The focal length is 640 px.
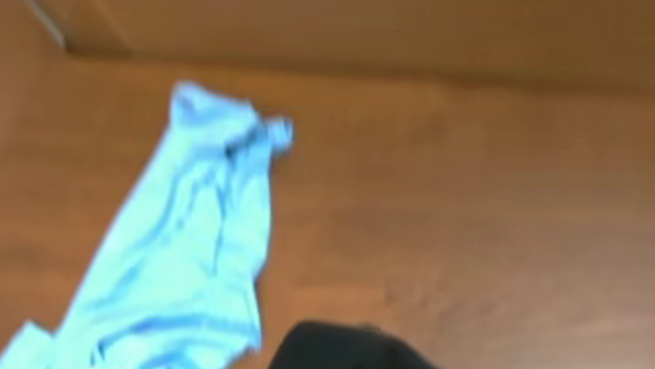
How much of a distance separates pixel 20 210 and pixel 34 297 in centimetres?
10.6

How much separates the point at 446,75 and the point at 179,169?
30.6cm

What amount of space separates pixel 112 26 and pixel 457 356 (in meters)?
0.532

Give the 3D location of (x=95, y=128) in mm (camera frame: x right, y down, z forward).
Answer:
(-261, -62, 750)

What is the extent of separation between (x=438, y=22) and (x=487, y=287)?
26.4cm

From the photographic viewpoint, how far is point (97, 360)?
1.925ft

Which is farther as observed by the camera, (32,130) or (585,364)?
(32,130)

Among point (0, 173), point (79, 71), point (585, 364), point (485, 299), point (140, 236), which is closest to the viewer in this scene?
point (585, 364)

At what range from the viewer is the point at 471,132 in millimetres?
675

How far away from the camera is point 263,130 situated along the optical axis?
0.693 metres

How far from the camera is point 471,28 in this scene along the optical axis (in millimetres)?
630

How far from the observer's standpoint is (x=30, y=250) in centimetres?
68.3

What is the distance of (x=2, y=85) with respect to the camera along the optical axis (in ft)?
2.499

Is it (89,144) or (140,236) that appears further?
(89,144)

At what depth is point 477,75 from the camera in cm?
69.7

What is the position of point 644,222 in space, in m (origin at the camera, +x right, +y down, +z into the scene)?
(0.309, 0.037, 0.595)

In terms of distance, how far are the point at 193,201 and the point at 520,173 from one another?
33.6 cm

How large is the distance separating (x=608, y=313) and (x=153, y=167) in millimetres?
478

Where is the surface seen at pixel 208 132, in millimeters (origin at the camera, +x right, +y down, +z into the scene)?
(-122, -54, 683)

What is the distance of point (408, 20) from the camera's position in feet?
2.094

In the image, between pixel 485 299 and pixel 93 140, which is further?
pixel 93 140

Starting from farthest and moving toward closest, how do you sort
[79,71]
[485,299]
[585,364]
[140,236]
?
[79,71] → [140,236] → [485,299] → [585,364]

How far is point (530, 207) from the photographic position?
622 millimetres
